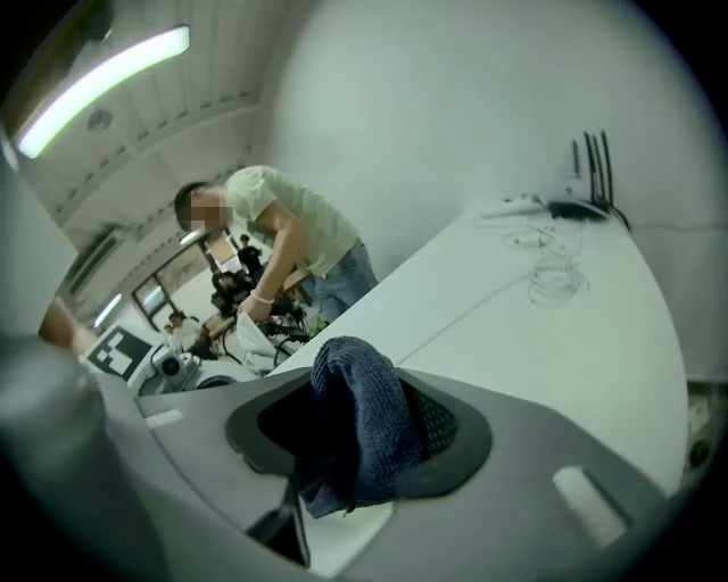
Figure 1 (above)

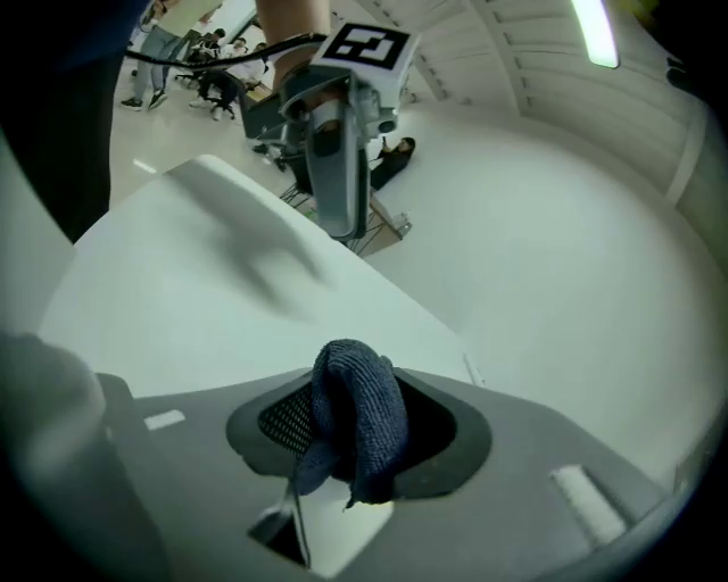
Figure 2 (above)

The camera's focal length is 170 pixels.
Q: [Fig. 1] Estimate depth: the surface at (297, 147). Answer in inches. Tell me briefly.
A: Roughly 50.3 in from the viewpoint.
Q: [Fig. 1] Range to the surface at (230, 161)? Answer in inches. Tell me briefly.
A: The camera is 85.5 in from the surface at (230, 161).
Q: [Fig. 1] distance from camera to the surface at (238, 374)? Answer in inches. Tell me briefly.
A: About 5.3 in.
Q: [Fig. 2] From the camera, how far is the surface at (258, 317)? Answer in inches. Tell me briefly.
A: Somewhere near 5.5 in.
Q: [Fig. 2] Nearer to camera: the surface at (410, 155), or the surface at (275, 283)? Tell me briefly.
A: The surface at (275, 283), it seems.
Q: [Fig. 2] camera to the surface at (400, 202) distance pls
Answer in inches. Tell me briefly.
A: Somewhere near 66.9 in.
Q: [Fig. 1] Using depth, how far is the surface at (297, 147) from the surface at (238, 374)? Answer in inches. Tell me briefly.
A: Close to 72.3 in.
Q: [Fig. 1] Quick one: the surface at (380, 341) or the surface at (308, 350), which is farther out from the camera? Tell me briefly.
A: That's the surface at (308, 350).
